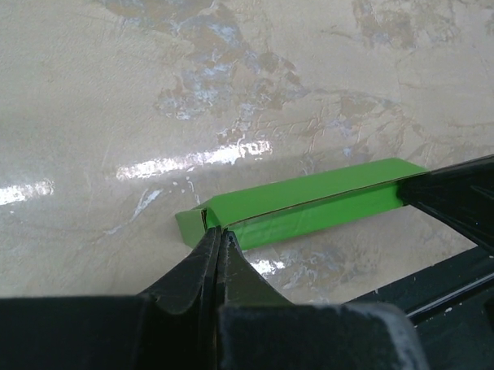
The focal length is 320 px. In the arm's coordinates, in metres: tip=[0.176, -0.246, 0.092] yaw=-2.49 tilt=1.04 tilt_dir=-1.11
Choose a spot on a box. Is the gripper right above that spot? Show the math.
Box: pixel (315, 197)
Going straight down, the gripper lands at: (193, 239)
Gap right in the image ≈ 0.048 m
Gap up in the image ≈ 0.021 m
Image right, in the arm's axes = (cos(yaw), sin(yaw)) = (cos(-2.49), sin(-2.49)) = (-0.795, -0.606)
Image up, in the arm's axes = (-sin(yaw), cos(yaw)) = (0.606, -0.795)
Move = gap right × image right + gap up × image up = 0.048 × (-0.795, -0.606) + 0.021 × (0.606, -0.795) = (-0.025, -0.046) m
Goal = tip + move = (0.176, -0.246) + (-0.025, -0.046) = (0.151, -0.292) m
Length of the move = √((-0.025)² + (-0.046)²) = 0.052 m
Lined up (within 0.02 m)? 0.052 ≥ 0.02, so no
